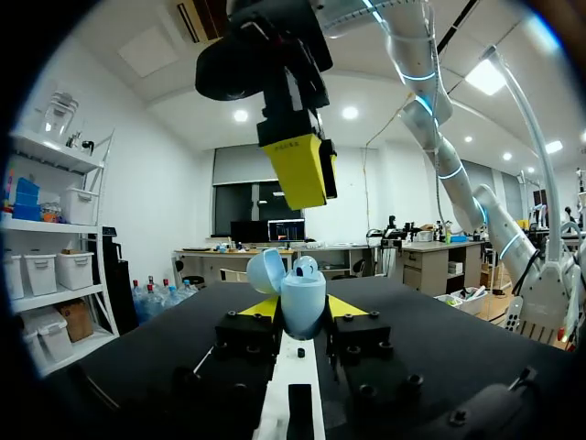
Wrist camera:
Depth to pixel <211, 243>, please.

Maybe 9.6 feet.

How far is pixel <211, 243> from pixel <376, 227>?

Roughly 8.9 feet.

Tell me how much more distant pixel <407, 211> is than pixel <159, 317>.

That's about 8.1 feet.

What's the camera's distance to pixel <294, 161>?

Approximately 0.3 feet.

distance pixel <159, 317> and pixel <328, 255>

Just about 8.7 feet.

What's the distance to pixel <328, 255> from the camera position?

Close to 9.3 feet.

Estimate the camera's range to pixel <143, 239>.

The depth is 5.4 feet.

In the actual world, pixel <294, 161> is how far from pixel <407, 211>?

10.4 feet or so.

